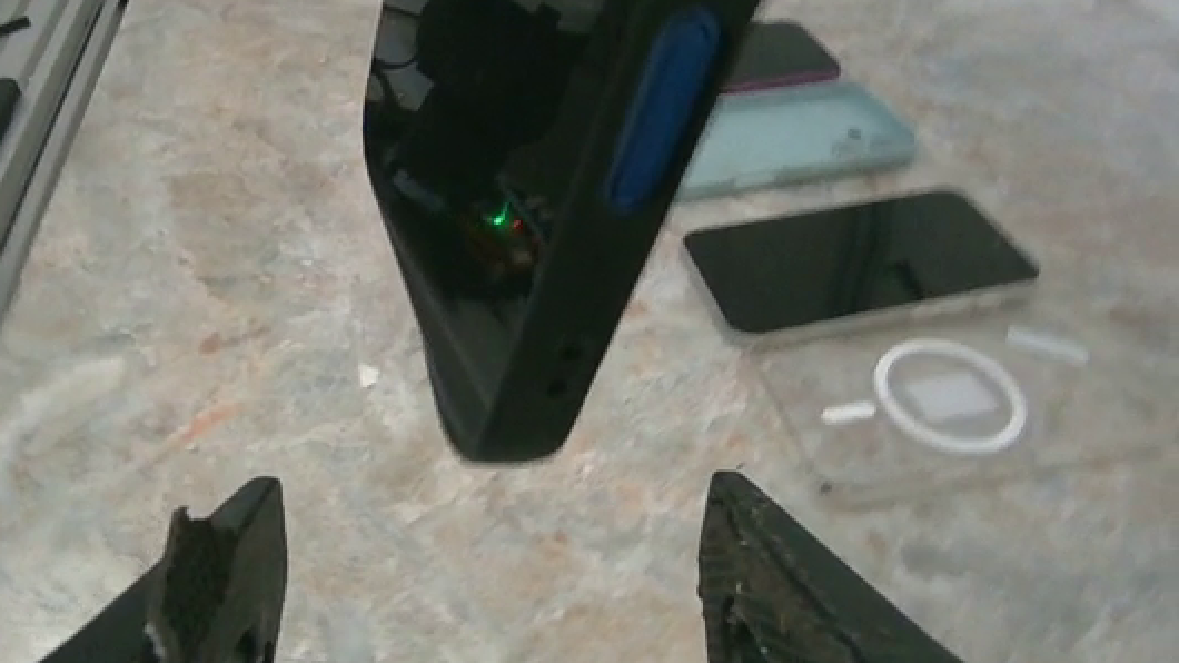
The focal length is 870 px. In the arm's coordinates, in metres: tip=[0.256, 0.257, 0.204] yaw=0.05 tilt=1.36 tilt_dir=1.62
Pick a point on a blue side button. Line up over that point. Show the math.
Blue side button: at (684, 52)
Going straight down, the gripper lands at: (496, 521)
Error right in the image ≈ 0.014 m
Error up in the image ≈ 0.003 m
Image right, in the arm's axes = (cos(yaw), sin(yaw)) = (cos(0.05), sin(0.05)) = (0.999, 0.050)
Image up, in the arm's axes = (-sin(yaw), cos(yaw)) = (-0.050, 0.999)
Move = error right · image right + error up · image up = 0.014 · (0.999, 0.050) + 0.003 · (-0.050, 0.999) = (0.014, 0.004) m
Target = tip + move = (0.256, 0.257) + (0.014, 0.004) = (0.270, 0.261) m
Distance to move = √(0.014² + 0.004²) = 0.015 m
Lined up already (within 0.02 m)? 0.015 < 0.02, so yes
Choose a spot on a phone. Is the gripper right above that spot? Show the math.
Phone: at (804, 270)
Going straight down, the gripper lands at: (496, 521)
Error right in the image ≈ 0.138 m
Error up in the image ≈ 0.235 m
Image right, in the arm's axes = (cos(yaw), sin(yaw)) = (cos(0.05), sin(0.05)) = (0.999, 0.050)
Image up, in the arm's axes = (-sin(yaw), cos(yaw)) = (-0.050, 0.999)
Move = error right · image right + error up · image up = 0.138 · (0.999, 0.050) + 0.235 · (-0.050, 0.999) = (0.126, 0.242) m
Target = tip + move = (0.256, 0.257) + (0.126, 0.242) = (0.382, 0.499) m
Distance to move = √(0.126² + 0.242²) = 0.273 m
Lined up (within 0.02 m)? 0.273 ≥ 0.02, so no
